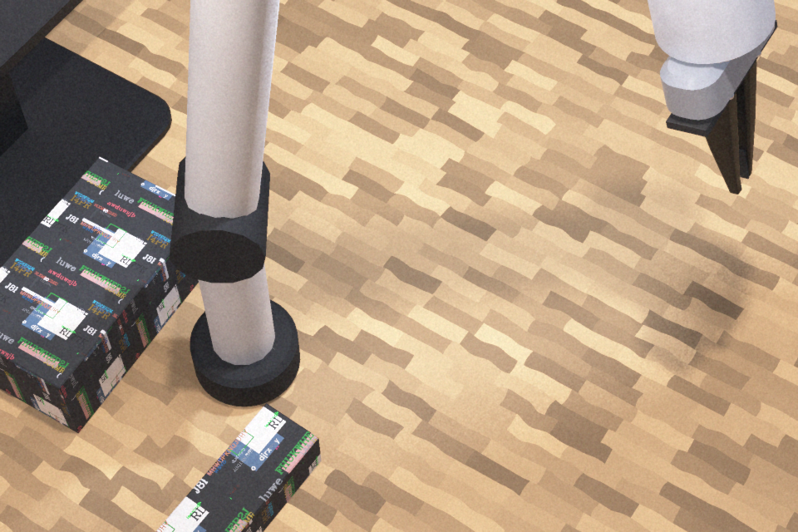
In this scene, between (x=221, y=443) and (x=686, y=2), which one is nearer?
(x=686, y=2)

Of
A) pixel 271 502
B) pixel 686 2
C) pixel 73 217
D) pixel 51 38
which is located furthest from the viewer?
pixel 51 38

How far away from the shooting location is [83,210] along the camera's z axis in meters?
1.00

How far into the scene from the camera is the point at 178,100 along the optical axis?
1.14 meters

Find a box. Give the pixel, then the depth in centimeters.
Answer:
[88, 293], 96.2 centimeters

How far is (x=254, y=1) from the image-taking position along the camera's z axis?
67.7 centimetres

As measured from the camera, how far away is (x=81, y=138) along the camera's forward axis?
43.62 inches

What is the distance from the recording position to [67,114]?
1122 millimetres

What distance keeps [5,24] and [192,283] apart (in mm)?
228

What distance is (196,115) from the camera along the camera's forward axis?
756 millimetres

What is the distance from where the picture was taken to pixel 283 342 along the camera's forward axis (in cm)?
97.7

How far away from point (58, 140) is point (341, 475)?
1.189ft

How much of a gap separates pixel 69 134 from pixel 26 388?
0.783 feet

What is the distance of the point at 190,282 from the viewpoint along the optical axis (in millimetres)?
1032

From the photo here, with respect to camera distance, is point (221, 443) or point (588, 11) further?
point (588, 11)

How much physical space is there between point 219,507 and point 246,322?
120 mm

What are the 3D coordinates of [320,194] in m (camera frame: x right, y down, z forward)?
(-0.061, -0.055, 1.090)

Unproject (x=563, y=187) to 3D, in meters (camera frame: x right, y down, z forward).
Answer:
(0.127, -0.061, 1.093)
